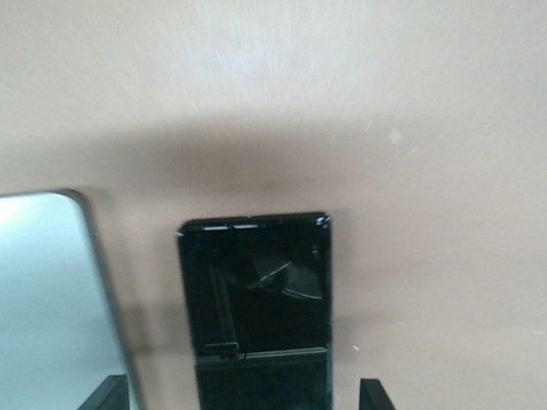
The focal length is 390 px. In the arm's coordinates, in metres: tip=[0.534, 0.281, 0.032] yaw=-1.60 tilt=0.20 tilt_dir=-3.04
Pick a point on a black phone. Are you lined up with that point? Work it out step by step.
Black phone: pixel (255, 270)
Spot straight below the gripper: (250, 349)
Gap right in the picture ≈ 0.004 m
Gap up in the picture ≈ 0.041 m
Picture right, in the arm's axes = (cos(yaw), sin(yaw)) = (cos(-1.60), sin(-1.60)) = (-0.029, -1.000)
Picture up, in the arm's axes = (-sin(yaw), cos(yaw)) = (1.000, -0.029)
Move = gap right · picture right + gap up · picture up = 0.004 · (-0.029, -1.000) + 0.041 · (1.000, -0.029) = (0.041, -0.005) m
Target = tip + move = (0.534, 0.281) + (0.041, -0.005) = (0.575, 0.276) m
Distance to move = √(0.041² + (-0.005)²) = 0.041 m
Lined up (within 0.02 m)? 0.041 ≥ 0.02, so no
